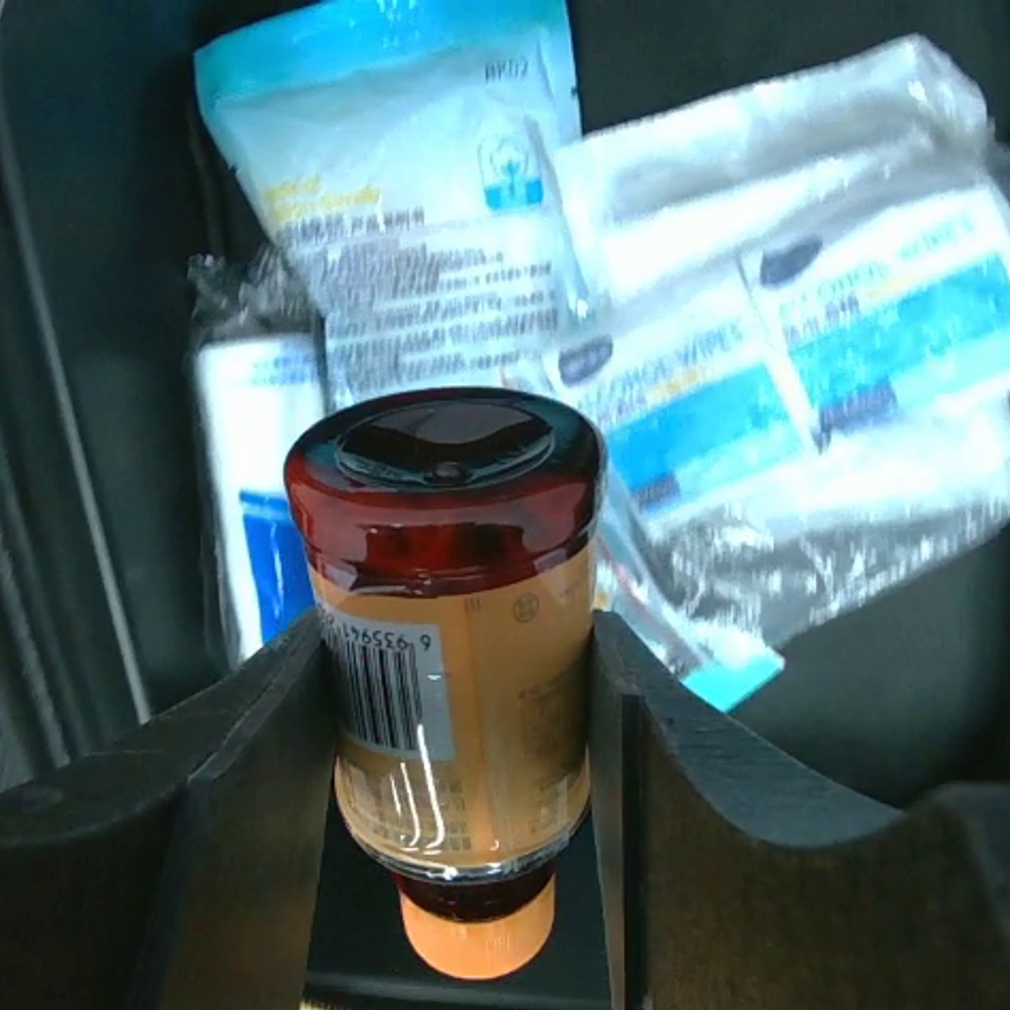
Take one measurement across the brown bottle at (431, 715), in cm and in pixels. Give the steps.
True span ≈ 8.9 cm
Opposite edges: (420, 955), (448, 391)
Span in the image = √((448 − 420)² + (955 − 391)²) = 565 px
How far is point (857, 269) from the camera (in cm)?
19.1
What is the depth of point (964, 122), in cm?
19.3
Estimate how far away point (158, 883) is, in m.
0.071
